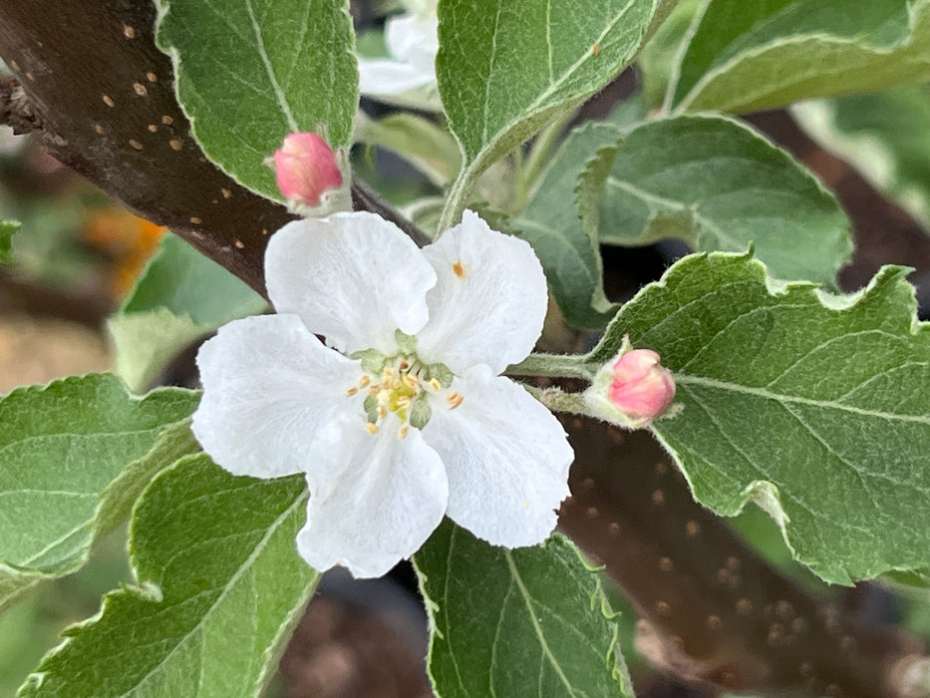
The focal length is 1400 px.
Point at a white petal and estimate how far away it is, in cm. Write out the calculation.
Pixel: (500, 460)
Opposite edges: (470, 372), (528, 543)
Apparent size = √((528 - 470)² + (543 - 372)²) = 181 px
Real size ≈ 1.8 cm
Distance = focal length × real size / apparent size = 1400 × 1.8 / 181 = 13.9 cm
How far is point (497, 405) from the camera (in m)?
0.140
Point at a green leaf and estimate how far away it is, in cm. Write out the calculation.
Pixel: (721, 197)
Opposite edges: (595, 164), (848, 233)
Apparent size = √((848 - 595)² + (233 - 164)²) = 262 px
Real size ≈ 3.7 cm
Distance = focal length × real size / apparent size = 1400 × 3.7 / 262 = 19.8 cm
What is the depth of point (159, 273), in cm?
22.3
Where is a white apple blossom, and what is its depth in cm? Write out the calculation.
Pixel: (391, 388)
Opposite edges: (265, 271), (555, 520)
Apparent size = √((555 - 265)² + (520 - 271)²) = 382 px
Real size ≈ 3.8 cm
Distance = focal length × real size / apparent size = 1400 × 3.8 / 382 = 13.9 cm
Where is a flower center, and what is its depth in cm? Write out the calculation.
Pixel: (402, 390)
Opposite edges: (349, 388), (461, 395)
Apparent size = √((461 - 349)² + (395 - 388)²) = 112 px
Real size ≈ 1.2 cm
Distance = focal length × real size / apparent size = 1400 × 1.2 / 112 = 15.0 cm
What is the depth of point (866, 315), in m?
0.135
